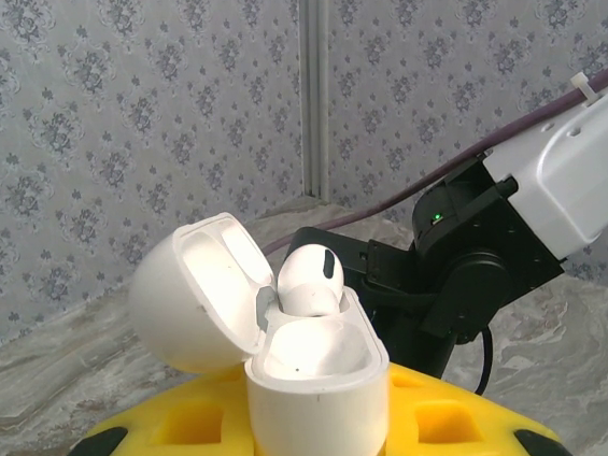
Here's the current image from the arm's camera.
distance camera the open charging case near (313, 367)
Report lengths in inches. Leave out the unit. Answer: 2.6
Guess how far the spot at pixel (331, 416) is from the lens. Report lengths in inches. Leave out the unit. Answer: 2.1
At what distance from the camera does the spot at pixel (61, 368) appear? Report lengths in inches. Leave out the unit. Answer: 19.0
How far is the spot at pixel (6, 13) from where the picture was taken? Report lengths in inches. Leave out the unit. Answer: 18.1
